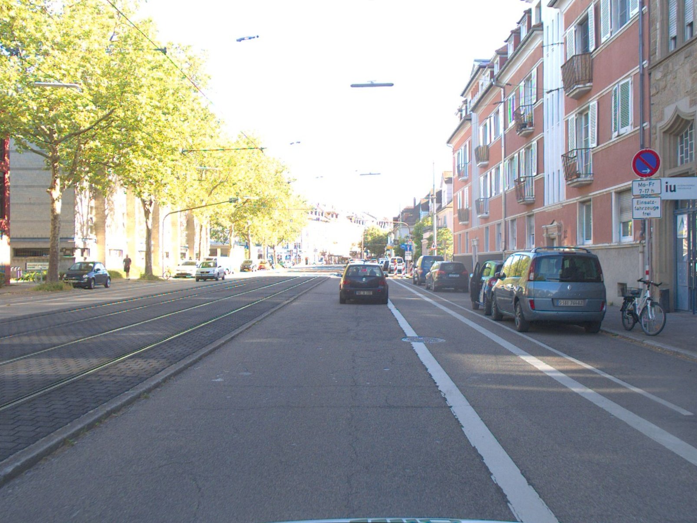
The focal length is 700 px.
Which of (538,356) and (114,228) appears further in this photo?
(114,228)

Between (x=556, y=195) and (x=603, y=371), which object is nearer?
(x=603, y=371)

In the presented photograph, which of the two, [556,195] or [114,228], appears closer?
[556,195]

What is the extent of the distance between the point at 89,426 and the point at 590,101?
2195cm

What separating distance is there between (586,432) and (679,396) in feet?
8.23

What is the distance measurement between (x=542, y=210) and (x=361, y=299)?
37.1ft

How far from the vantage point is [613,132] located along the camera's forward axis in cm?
2210

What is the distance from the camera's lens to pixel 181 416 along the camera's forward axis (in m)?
6.96

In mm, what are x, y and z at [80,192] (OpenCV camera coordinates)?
(-19739, -4845, 52410)

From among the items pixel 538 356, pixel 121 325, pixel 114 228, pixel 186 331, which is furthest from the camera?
pixel 114 228

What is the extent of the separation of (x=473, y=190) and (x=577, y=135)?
2345 cm

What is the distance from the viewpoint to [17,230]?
168ft

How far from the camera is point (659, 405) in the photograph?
24.8ft

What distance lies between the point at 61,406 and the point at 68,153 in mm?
39065

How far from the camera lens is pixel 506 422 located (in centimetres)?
683

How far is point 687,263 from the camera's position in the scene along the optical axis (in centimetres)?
1798

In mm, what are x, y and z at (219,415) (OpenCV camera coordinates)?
(-1260, 1433, 6919)

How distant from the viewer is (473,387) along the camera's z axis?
8.58 m

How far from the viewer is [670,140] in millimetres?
18474

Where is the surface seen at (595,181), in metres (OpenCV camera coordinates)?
(8.48, -2.63, 23.89)

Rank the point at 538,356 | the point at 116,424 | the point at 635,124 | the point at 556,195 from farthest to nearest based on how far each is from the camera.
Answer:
1. the point at 556,195
2. the point at 635,124
3. the point at 538,356
4. the point at 116,424

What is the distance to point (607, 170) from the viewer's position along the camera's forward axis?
22.8 metres

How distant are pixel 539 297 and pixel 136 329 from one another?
8.32 meters
